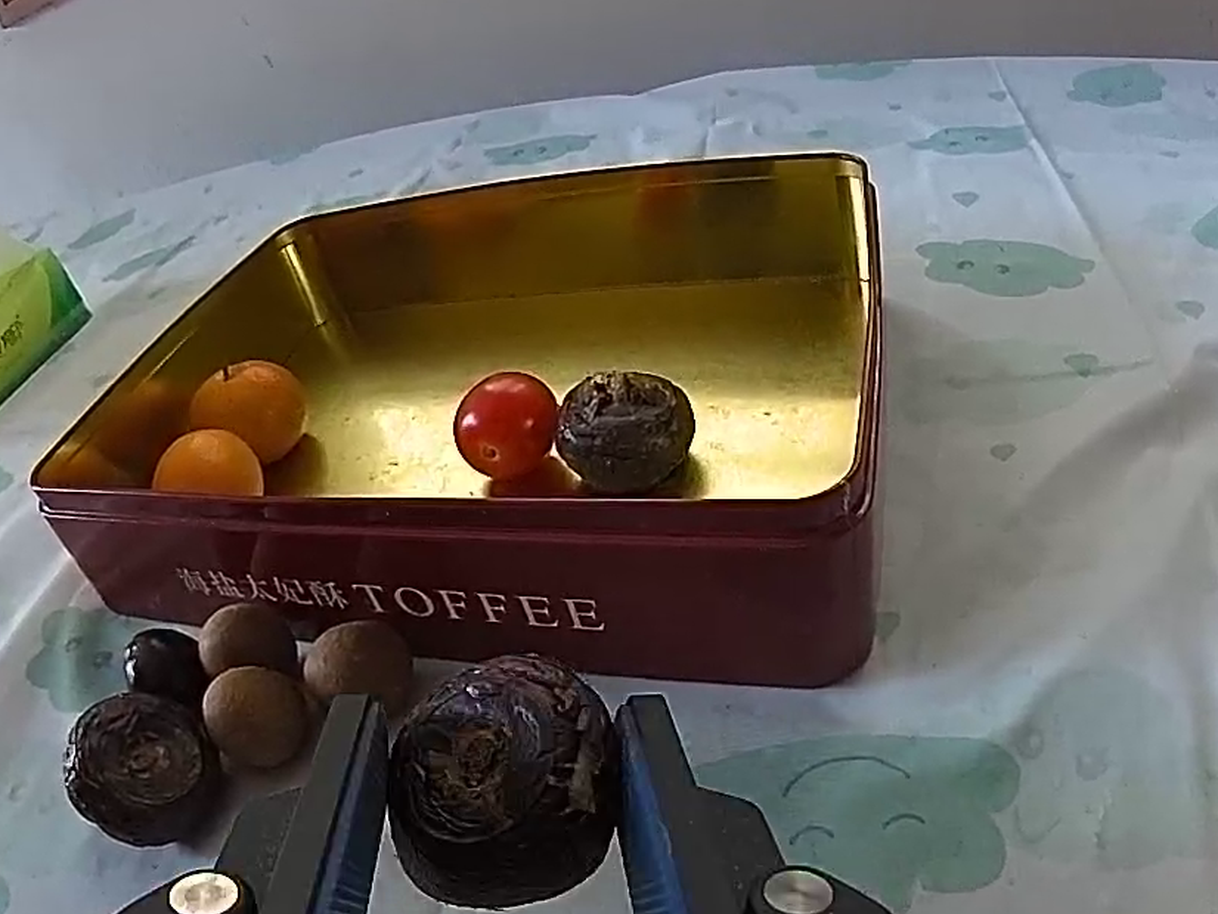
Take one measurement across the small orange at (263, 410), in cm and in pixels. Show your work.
Actual size ≈ 3.8 cm
Edges: (207, 380), (304, 432)
Size in the image = sqrt((304 - 207)^2 + (432 - 380)^2) = 110 px
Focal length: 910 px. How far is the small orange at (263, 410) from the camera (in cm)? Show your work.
Distance = focal length * actual size / size in the image = 910 * 3.8 / 110 = 31.4 cm
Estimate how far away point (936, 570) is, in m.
0.194
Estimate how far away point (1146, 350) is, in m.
0.225
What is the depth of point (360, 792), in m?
0.099
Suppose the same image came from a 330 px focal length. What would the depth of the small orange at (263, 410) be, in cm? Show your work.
Distance = focal length * actual size / size in the image = 330 * 3.8 / 110 = 11.4 cm
